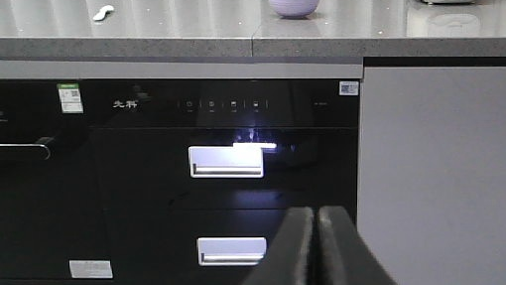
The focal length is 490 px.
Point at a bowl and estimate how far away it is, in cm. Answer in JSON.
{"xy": [290, 2], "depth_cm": 115.0}
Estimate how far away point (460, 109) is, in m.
1.035
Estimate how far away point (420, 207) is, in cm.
112.7
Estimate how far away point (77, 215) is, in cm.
114.4
